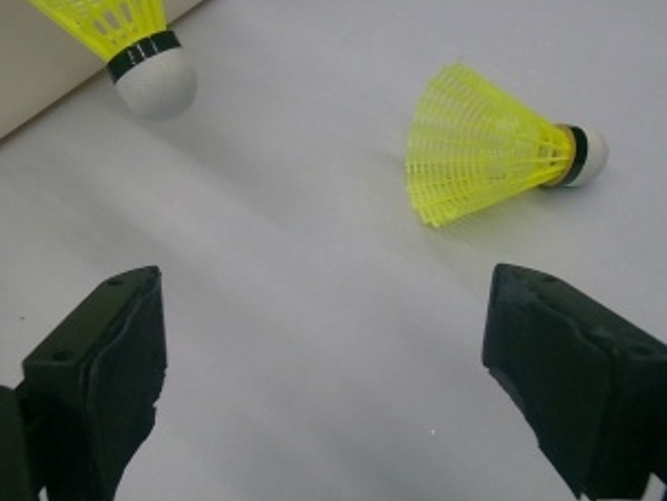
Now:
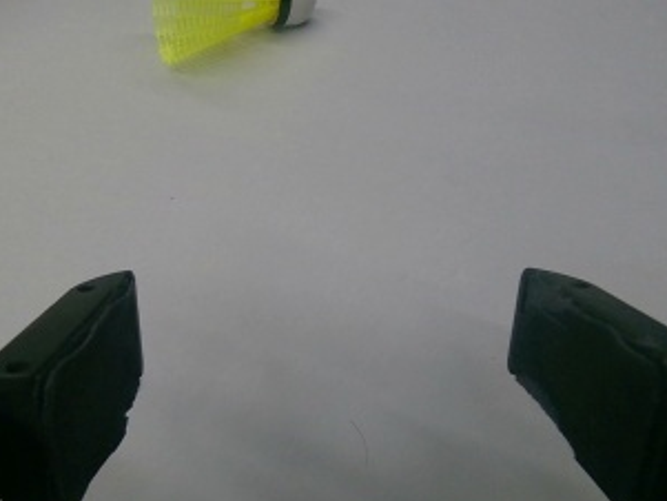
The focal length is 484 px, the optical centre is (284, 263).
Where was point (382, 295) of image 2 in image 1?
out of view
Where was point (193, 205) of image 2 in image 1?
[458, 450]
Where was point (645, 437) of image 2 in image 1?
on the gripper
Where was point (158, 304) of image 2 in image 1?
out of view
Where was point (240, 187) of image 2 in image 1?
[510, 438]
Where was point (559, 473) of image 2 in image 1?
out of view
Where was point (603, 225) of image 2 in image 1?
out of view
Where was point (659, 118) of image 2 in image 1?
out of view
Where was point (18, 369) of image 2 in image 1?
on the gripper
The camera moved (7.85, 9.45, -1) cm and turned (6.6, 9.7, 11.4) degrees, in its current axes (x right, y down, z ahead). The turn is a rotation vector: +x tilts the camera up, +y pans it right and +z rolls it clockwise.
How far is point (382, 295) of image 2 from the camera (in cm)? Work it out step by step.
In image 1: out of view, so can't triangulate
Depth by eye ≈ 14.5 cm
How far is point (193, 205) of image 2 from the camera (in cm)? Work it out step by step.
In image 1: (458, 450)
Lens distortion: small
Without the rotation = (458, 450) rotated by (-6.6, -9.7, -11.4) degrees = (415, 474)
Shift in y = 474 − 205 = 269 px
Pixels from centre = 474 − 263 = 211 px
Depth = (focal length × move down − pixels from centre × move ahead) ÷ shift = (484 × 9.45 − 211 × (-1)) ÷ 269 = (4573.8 − (-211)) ÷ 269 = 4784.8 ÷ 269 = 17.8 cm
